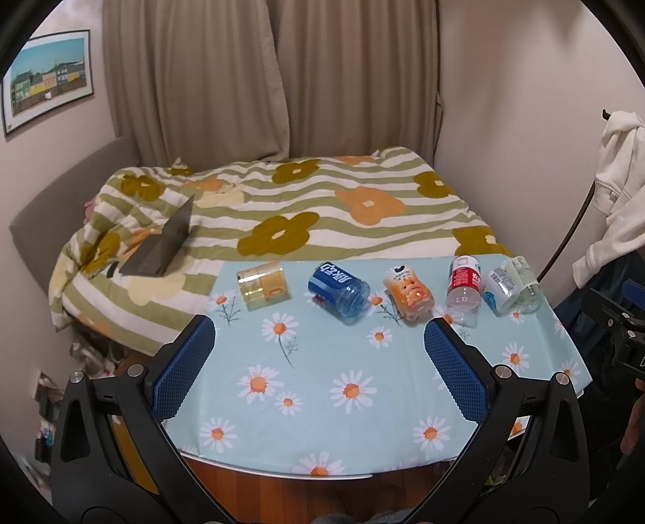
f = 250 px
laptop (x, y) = 161,246
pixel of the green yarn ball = Green yarn ball not found
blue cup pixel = 339,290
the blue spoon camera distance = Not in the image
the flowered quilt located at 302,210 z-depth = 97.0 centimeters
